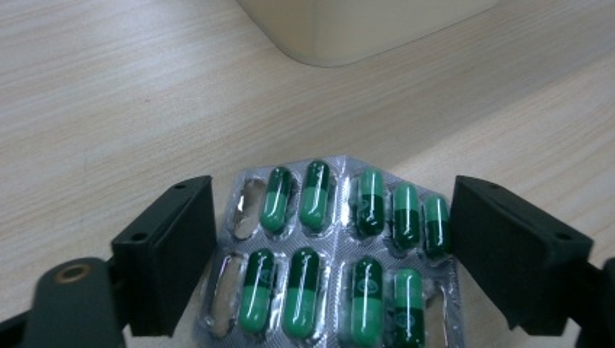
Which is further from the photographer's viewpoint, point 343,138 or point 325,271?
point 343,138

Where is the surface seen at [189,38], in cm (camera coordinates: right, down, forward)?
(-5.9, -6.7, 15.5)

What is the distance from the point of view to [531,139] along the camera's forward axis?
0.129 metres

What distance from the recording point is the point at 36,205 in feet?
0.355

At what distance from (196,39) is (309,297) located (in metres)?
0.134

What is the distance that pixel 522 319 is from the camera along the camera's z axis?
0.067 metres

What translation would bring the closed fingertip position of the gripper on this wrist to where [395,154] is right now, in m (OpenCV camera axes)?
(0.025, -0.015, 0.010)

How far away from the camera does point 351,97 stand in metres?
0.138

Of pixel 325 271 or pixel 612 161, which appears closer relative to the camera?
pixel 325 271

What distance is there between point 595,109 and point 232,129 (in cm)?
15.9

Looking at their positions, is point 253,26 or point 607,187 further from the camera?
point 253,26

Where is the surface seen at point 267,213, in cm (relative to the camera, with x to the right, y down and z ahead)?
(-1.2, 1.2, 9.8)

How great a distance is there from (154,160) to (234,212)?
0.039 meters

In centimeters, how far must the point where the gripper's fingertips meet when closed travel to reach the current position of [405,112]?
5.2

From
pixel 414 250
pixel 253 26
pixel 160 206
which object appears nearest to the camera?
pixel 160 206

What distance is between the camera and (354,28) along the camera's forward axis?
0.131 m

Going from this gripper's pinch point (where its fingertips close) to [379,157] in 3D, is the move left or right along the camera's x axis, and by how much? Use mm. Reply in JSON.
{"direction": "right", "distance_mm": 18}

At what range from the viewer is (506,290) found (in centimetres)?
7.0

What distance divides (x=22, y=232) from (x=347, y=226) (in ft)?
0.350

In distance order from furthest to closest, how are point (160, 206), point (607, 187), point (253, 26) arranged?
1. point (253, 26)
2. point (607, 187)
3. point (160, 206)

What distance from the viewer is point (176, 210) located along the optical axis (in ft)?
0.232

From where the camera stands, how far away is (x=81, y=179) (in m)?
0.114

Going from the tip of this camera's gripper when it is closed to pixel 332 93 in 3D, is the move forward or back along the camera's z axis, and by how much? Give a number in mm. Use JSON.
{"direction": "forward", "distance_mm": 26}

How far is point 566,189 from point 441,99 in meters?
0.059

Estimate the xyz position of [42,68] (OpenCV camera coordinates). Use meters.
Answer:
(-0.120, -0.048, 0.142)

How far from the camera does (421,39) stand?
0.524 feet

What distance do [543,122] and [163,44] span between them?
178 millimetres
